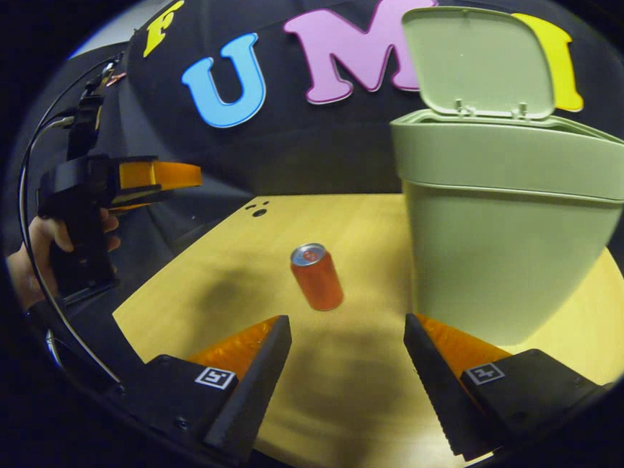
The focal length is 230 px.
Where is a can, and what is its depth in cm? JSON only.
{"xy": [312, 263], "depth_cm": 30.4}
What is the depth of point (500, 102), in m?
0.200
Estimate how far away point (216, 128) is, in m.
0.585
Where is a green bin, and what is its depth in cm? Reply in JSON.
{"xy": [514, 174], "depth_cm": 10.5}
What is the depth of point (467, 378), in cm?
6.1
